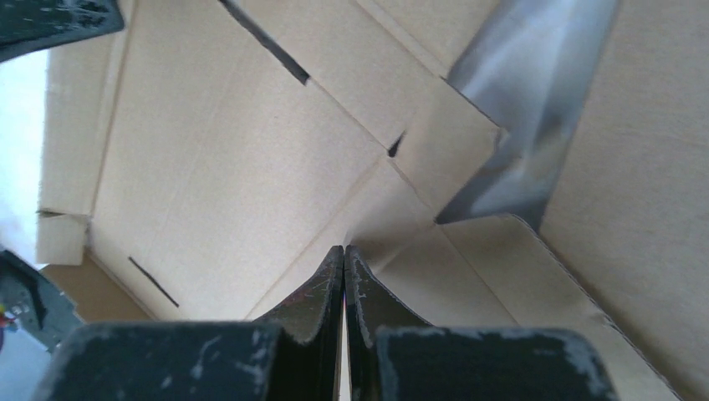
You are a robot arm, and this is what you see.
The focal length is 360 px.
Given the point at x=656, y=266 and the point at x=239, y=73, return the one closer to the camera.
1. the point at x=656, y=266
2. the point at x=239, y=73

1

Which one is deeper in the image, the point at x=94, y=319 or the point at x=284, y=42?
1. the point at x=94, y=319
2. the point at x=284, y=42

1

depth from camera for the point at x=492, y=160
1. 12.3 cm
2. 25.9 cm
3. 54.5 cm
4. 5.8 cm

1

